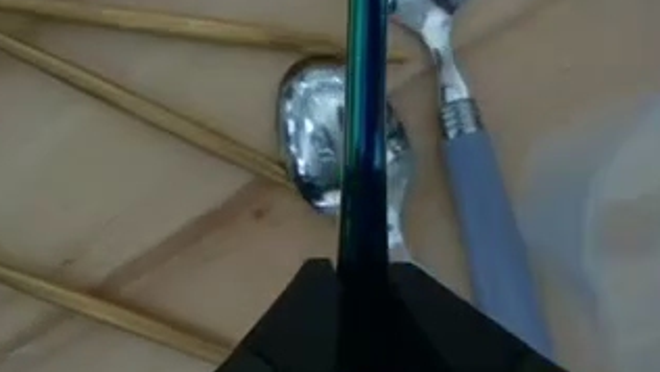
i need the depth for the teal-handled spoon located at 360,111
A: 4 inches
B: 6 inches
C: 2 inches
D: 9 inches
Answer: A
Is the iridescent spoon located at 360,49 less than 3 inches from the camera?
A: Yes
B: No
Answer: B
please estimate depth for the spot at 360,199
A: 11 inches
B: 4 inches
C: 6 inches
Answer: B
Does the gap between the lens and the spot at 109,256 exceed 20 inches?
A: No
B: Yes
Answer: A
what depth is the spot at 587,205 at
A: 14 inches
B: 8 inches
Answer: B
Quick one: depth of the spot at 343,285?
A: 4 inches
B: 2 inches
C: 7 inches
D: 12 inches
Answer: A
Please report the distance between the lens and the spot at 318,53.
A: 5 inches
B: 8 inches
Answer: B
